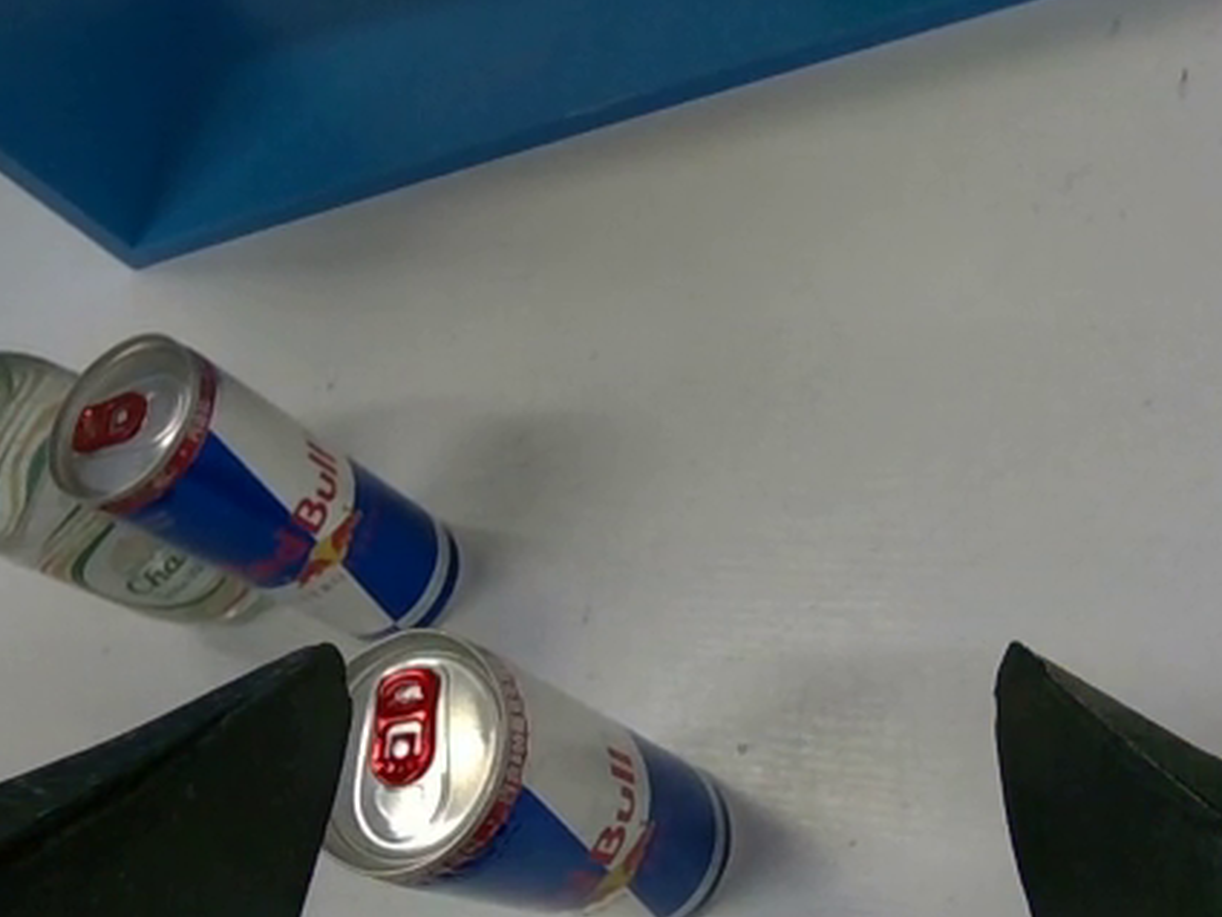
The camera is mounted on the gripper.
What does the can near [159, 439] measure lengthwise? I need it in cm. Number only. 13.5
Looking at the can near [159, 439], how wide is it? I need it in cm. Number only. 4.6
